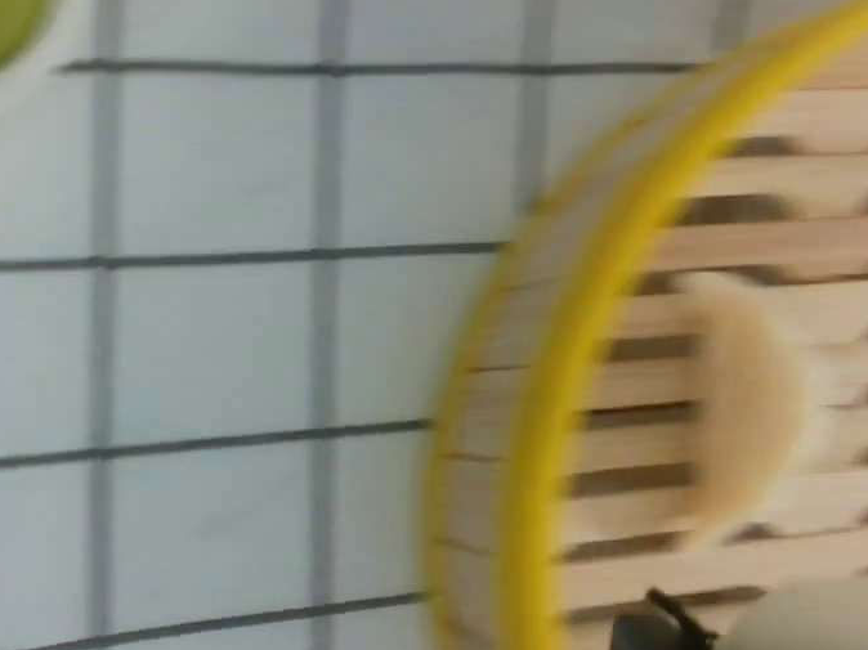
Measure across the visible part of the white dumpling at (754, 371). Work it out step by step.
Physical span ~ 4.7 cm
Edges: (754, 285), (756, 518)
Span in the image = sqrt((756 - 754)**2 + (518 - 285)**2) = 233 px
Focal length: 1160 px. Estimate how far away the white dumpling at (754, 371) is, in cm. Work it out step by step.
Depth = focal length * physical span / span in the image = 1160 * 4.7 / 233 = 23.4 cm
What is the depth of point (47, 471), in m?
0.25
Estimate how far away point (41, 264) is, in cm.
24.6
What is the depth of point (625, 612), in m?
0.24
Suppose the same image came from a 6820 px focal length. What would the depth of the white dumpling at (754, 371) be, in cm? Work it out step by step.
Depth = focal length * physical span / span in the image = 6820 * 4.7 / 233 = 137.6 cm
